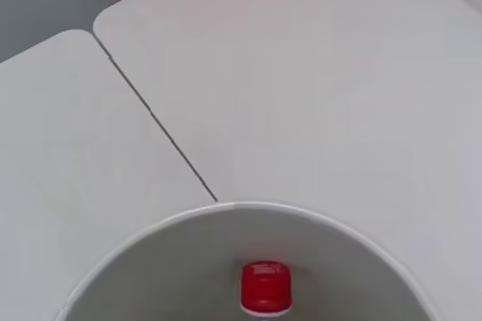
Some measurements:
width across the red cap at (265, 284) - 3.0 cm.
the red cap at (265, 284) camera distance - 31.5 cm.
